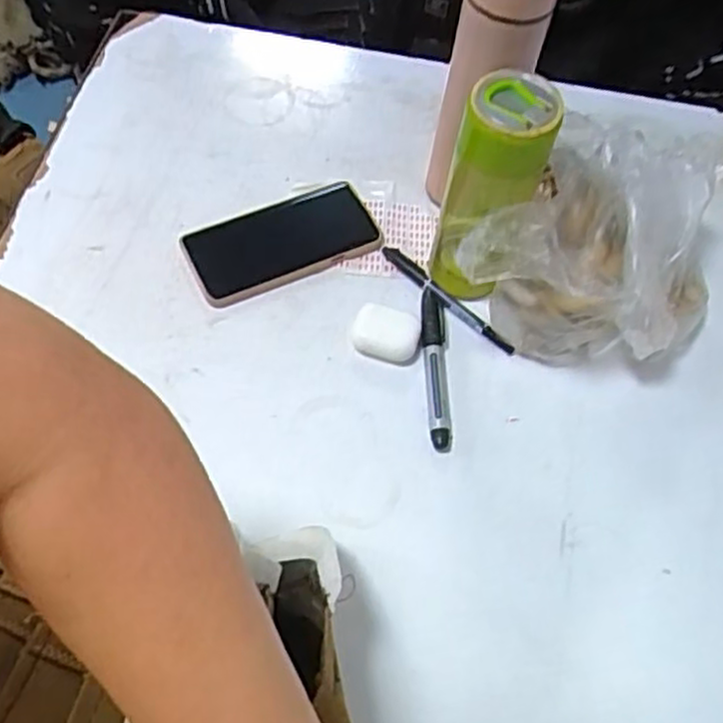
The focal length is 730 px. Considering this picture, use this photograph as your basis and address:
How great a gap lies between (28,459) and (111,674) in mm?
89

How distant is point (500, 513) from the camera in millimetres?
540

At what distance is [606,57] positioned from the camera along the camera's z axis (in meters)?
1.50

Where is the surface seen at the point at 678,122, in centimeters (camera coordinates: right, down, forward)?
(33.5, -25.3, 77.6)

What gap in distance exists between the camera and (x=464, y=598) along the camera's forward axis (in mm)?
508

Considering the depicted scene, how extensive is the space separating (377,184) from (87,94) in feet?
1.04

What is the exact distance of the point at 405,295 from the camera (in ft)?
2.05

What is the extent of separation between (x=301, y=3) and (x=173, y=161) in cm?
85.5

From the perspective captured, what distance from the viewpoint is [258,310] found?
61.3cm

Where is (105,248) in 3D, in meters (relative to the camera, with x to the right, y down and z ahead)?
(-0.223, -0.099, 0.640)

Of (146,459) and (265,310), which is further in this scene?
(265,310)

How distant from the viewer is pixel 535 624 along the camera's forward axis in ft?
1.65

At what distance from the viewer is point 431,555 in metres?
0.52

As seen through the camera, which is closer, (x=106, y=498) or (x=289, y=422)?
(x=106, y=498)

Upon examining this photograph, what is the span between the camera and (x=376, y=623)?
19.23 inches

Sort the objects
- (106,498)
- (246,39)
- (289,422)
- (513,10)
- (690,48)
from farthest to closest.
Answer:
(690,48)
(246,39)
(289,422)
(513,10)
(106,498)

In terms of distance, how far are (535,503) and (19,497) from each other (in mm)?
399

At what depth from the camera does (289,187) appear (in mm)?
685

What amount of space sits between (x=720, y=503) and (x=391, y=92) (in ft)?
1.67

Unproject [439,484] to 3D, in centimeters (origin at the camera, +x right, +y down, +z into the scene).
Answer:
(5.9, 9.2, 54.8)

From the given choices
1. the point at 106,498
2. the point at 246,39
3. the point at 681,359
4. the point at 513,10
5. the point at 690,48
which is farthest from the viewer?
the point at 690,48

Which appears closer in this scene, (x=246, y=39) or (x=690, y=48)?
(x=246, y=39)

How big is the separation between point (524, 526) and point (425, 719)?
149 millimetres
